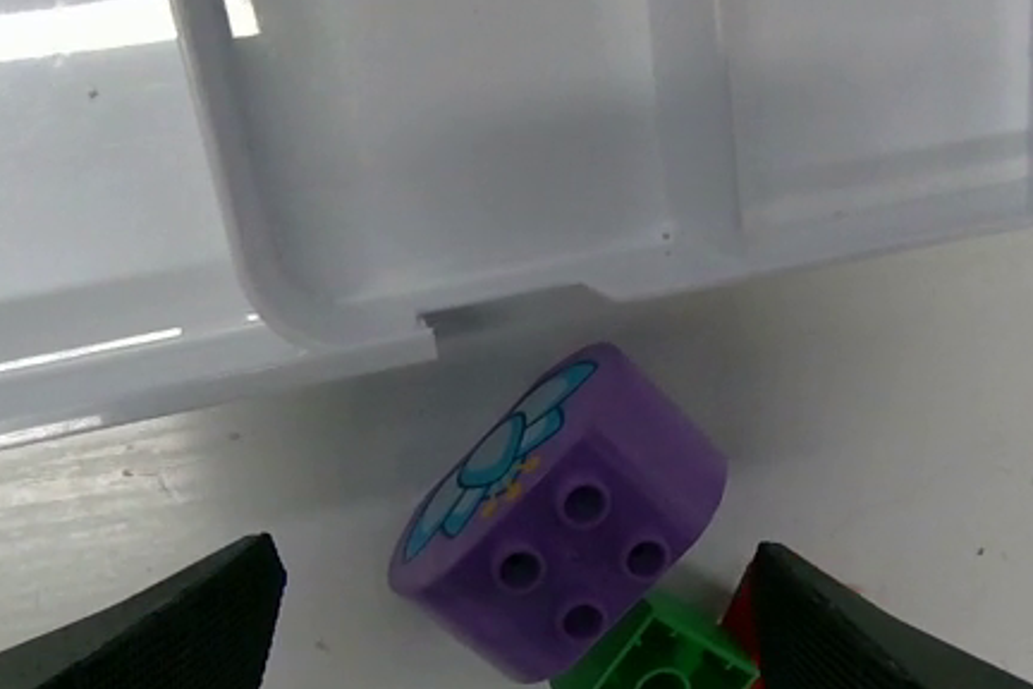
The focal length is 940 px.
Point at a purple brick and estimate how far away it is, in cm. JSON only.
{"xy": [541, 537], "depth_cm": 16.2}
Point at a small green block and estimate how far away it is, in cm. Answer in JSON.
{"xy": [663, 678], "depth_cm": 20.3}
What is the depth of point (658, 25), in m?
0.171
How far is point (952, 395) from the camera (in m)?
0.215
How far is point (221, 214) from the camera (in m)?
0.167
